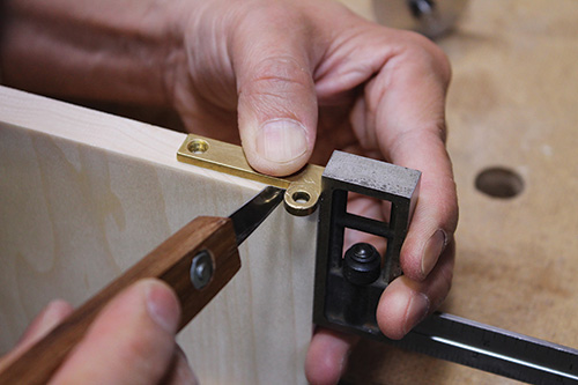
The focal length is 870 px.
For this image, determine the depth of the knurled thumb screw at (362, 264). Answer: About 0.231 m.
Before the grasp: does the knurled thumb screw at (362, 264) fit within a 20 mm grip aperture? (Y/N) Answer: Y
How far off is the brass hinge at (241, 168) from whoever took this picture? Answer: I'd estimate 0.236 m.
